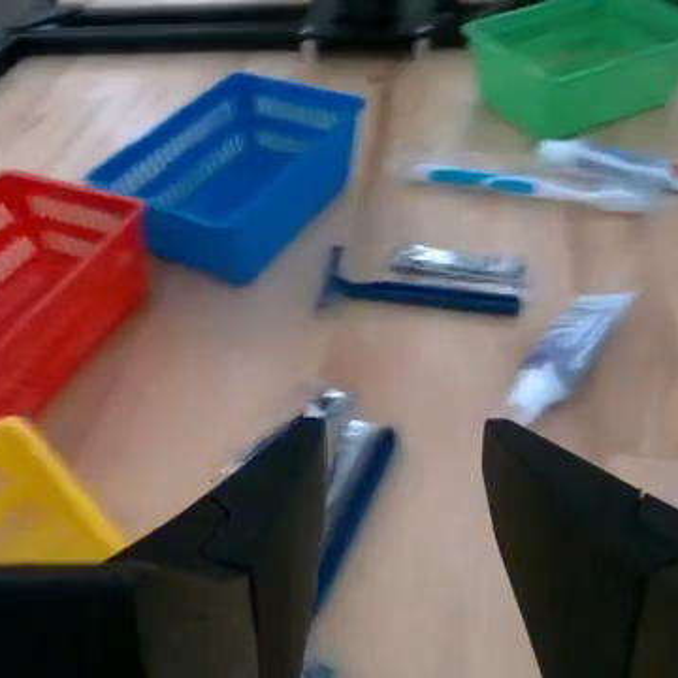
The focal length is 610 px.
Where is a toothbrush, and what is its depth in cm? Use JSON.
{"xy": [614, 198], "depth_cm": 38.7}
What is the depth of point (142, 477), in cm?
28.2
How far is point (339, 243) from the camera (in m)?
0.385
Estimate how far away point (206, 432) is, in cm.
29.6
